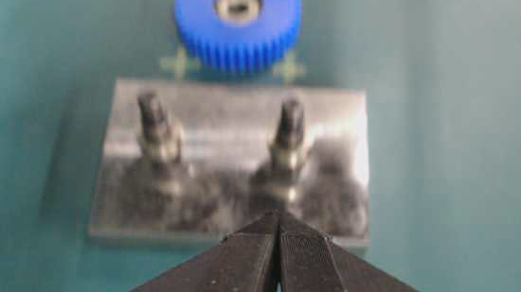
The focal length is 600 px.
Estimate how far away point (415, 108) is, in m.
0.38
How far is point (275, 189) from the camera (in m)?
0.33
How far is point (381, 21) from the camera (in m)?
0.41
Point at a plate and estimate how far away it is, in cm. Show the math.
Location: (236, 100)
Endpoints: (101, 156), (369, 172)
Apparent size = sqrt((369 - 101)^2 + (172 - 156)^2) = 268 px
True size: about 14.8 cm
Depth = focal length * true size / apparent size = 600 * 14.8 / 268 = 33.1 cm
